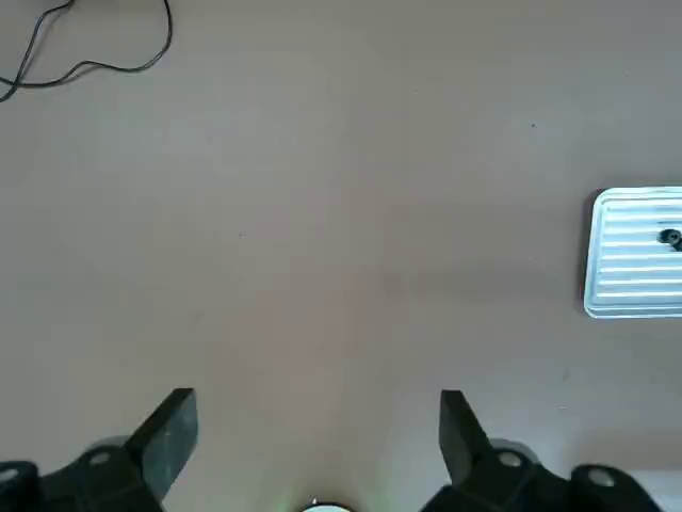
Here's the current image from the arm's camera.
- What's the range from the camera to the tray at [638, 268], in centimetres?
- Approx. 62.6 cm.
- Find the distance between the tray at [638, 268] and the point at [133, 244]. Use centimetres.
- Approx. 77.3 cm.
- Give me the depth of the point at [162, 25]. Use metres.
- Approx. 0.564 m.
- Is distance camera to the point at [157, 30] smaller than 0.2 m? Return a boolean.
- False
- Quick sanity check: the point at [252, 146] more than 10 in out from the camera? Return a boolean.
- True
